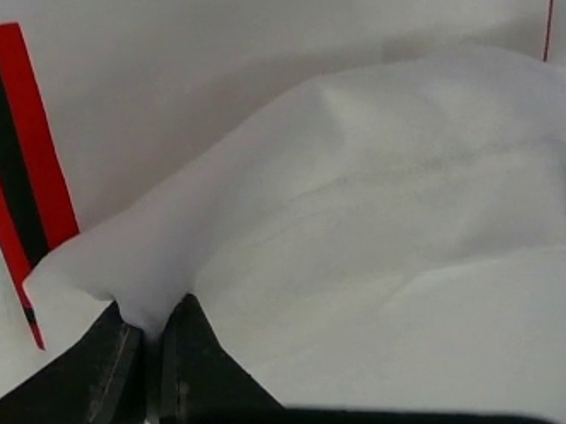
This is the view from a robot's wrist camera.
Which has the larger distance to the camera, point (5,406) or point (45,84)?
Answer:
Point (45,84)
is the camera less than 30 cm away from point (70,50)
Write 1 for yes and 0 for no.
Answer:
1
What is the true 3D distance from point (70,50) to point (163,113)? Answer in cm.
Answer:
3.5 cm
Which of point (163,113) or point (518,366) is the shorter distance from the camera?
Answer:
Point (163,113)
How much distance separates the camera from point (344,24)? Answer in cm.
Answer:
22.5 cm
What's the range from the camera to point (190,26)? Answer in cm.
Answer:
19.7 cm
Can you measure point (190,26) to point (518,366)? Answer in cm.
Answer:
26.6 cm
